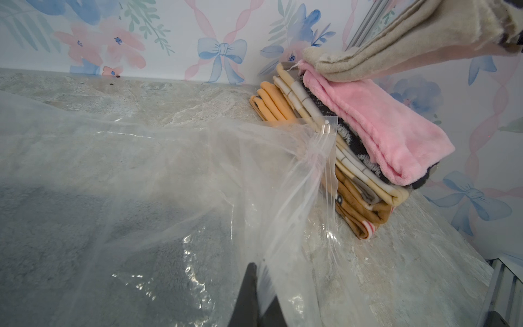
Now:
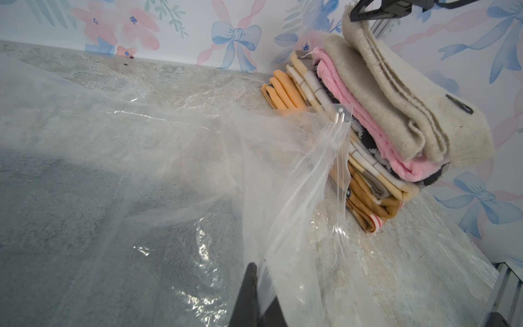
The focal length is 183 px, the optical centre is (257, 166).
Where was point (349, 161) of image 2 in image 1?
[338, 168]
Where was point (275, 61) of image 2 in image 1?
[262, 73]
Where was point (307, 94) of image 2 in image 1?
[294, 104]
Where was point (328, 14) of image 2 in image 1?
[311, 25]
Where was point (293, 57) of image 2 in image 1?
[279, 69]
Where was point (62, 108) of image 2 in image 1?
[45, 133]
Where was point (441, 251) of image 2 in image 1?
[435, 252]
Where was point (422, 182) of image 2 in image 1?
[411, 186]
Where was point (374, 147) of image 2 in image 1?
[363, 153]
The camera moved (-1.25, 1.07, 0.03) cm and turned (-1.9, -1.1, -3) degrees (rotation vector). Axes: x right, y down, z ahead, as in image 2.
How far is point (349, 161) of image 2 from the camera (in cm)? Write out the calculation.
Same point in image 1: (338, 168)
Lens distortion: small
Corrected for the turn = (338, 168) rotated by (1.9, 1.1, 3) degrees = (342, 166)
Parallax in x = 342 - 349 = -7 px, too small to triangulate
Estimated depth ≈ 39.5 cm
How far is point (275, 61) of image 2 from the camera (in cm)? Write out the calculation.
Same point in image 1: (262, 73)
Lens distortion: small, but non-square pixels can throw off triangulation
Estimated depth ≈ 60.8 cm
